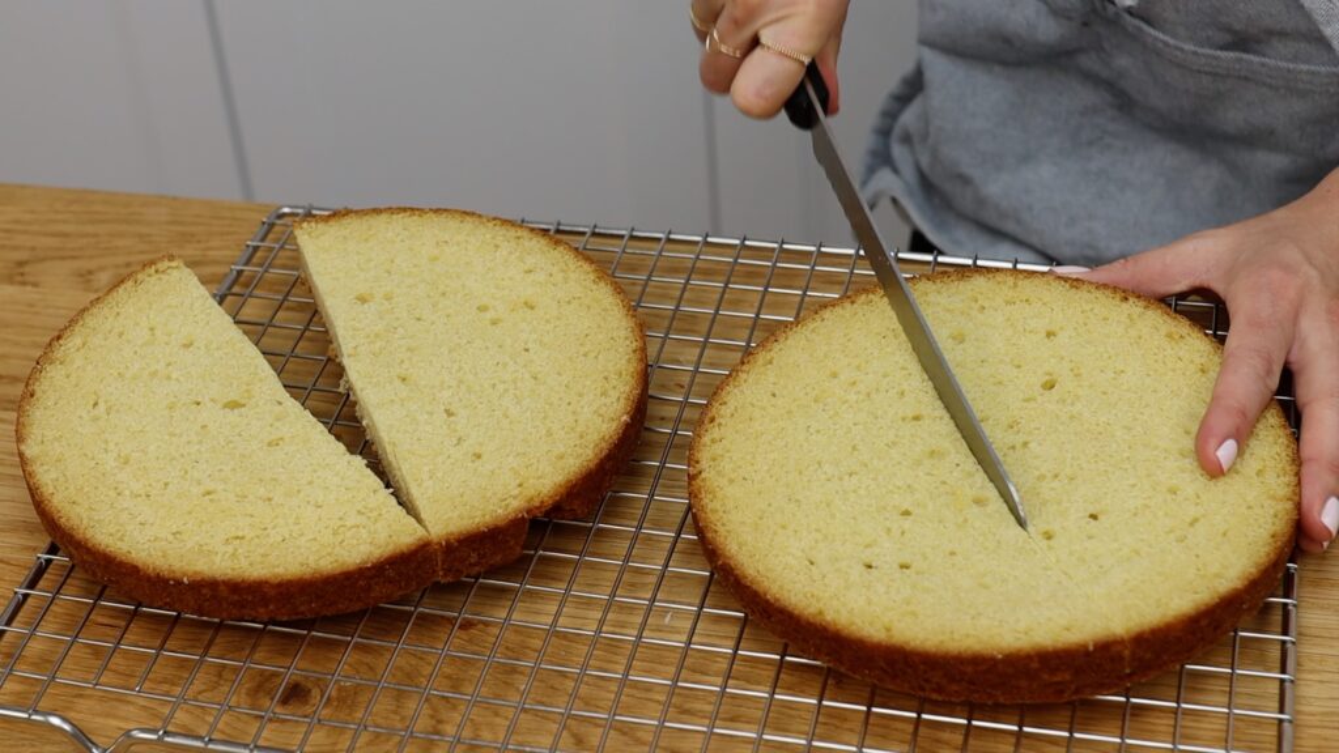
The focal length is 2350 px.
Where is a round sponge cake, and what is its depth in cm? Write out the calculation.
Position in the image: (935, 528)
Endpoints: (688, 469), (1293, 513)
Size in pixels = √((1293 − 688)² + (513 − 469)²) = 607 px
Physical size ≈ 21.7 cm
Depth = focal length × physical size / size in pixels = 2350 × 21.7 / 607 = 84.0 cm
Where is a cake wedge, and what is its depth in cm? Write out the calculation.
Position in the image: (203, 468)
Endpoints: (46, 352), (391, 596)
Size in pixels = √((391 − 46)² + (596 − 352)²) = 423 px
Physical size ≈ 15.7 cm
Depth = focal length × physical size / size in pixels = 2350 × 15.7 / 423 = 87.2 cm
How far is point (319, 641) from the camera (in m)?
0.843
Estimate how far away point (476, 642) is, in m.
0.835
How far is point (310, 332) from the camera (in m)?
0.990
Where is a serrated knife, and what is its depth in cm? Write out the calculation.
Position in the image: (895, 284)
Endpoints: (798, 88), (1023, 526)
Size in pixels = √((1023 − 798)² + (526 − 88)²) = 492 px
Physical size ≈ 19.0 cm
Depth = focal length × physical size / size in pixels = 2350 × 19.0 / 492 = 90.8 cm
